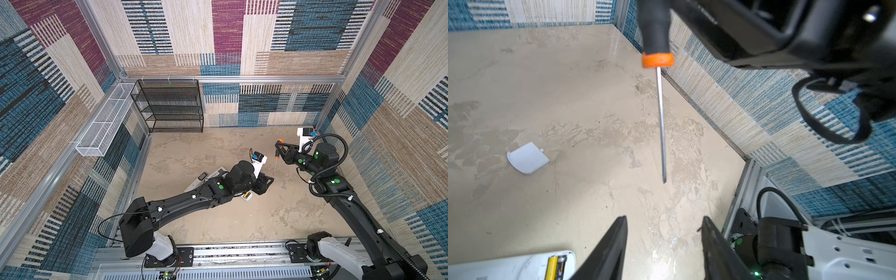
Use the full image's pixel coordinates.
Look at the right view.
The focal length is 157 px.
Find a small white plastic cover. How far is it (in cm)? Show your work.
Position in the image: (528, 158)
Edge pixels: (520, 146), (534, 171)
Apparent size = √((534 − 520)² + (171 − 146)²) = 29 px
Real size ≈ 5.1 cm
Distance from the camera = focal length × real size / apparent size = 157 × 5.1 / 29 = 27.6 cm
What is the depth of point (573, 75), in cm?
41.4
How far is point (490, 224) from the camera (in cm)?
22.2
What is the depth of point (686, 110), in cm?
55.0
